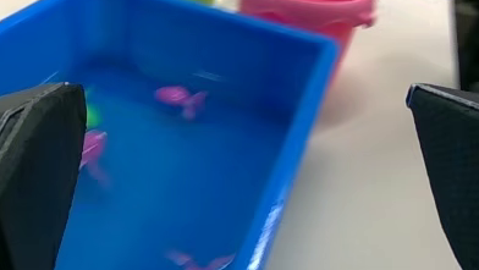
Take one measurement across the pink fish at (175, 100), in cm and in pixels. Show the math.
True span ≈ 3.6 cm
Edge pixels: (155, 96), (202, 107)
Apparent span = √((202 - 155)² + (107 - 96)²) = 48 px
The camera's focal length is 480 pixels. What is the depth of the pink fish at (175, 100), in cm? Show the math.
Distance from the camera = focal length × true span / apparent span = 480 × 3.6 / 48 = 36.0 cm
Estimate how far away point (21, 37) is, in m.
0.295
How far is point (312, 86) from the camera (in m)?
0.275
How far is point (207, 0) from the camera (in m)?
0.412
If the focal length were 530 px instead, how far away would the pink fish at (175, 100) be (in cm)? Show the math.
Distance from the camera = focal length × true span / apparent span = 530 × 3.6 / 48 = 39.8 cm
